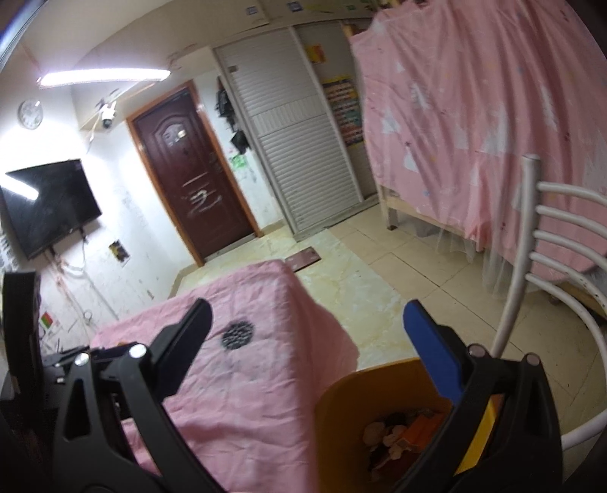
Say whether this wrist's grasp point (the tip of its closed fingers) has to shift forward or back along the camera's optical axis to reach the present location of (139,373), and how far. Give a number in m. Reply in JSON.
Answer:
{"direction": "back", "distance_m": 0.078}

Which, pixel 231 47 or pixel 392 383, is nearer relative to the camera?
pixel 392 383

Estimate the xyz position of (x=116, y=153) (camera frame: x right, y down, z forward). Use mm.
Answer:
(-2198, -981, 1876)

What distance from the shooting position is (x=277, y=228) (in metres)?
2.73

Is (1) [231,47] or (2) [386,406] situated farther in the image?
(1) [231,47]

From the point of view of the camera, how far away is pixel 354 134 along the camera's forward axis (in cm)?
205.8

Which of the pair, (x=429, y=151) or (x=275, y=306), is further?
(x=429, y=151)

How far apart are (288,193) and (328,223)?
0.49 m

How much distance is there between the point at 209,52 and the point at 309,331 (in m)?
2.35

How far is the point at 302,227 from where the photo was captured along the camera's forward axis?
220.7 cm

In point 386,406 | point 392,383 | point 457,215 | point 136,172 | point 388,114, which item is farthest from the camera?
point 136,172

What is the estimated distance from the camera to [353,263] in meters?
1.61

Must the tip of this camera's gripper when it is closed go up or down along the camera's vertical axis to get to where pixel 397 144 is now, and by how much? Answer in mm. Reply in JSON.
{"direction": "up", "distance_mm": 606}

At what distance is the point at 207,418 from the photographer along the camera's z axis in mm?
161

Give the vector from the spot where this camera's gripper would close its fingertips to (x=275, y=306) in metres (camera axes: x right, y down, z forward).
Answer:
(-0.042, 0.052, 0.164)

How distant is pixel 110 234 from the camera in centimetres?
149.6

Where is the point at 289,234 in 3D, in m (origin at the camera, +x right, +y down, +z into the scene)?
(-0.191, -0.052, 2.464)

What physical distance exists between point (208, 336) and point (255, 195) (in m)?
2.40

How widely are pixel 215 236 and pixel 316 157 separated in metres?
1.52

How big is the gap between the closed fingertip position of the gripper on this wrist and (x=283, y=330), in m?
0.15

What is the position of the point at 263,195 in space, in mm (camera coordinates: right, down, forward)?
(-499, -487, 2576)

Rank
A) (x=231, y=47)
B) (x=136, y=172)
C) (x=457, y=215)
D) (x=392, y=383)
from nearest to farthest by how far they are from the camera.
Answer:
1. (x=392, y=383)
2. (x=457, y=215)
3. (x=231, y=47)
4. (x=136, y=172)

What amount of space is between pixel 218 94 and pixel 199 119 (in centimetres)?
69.7

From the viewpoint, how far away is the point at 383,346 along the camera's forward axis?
37.60 inches

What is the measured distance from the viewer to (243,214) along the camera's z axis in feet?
8.75

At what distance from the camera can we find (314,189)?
209.9cm

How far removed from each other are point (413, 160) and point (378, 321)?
2.926 ft
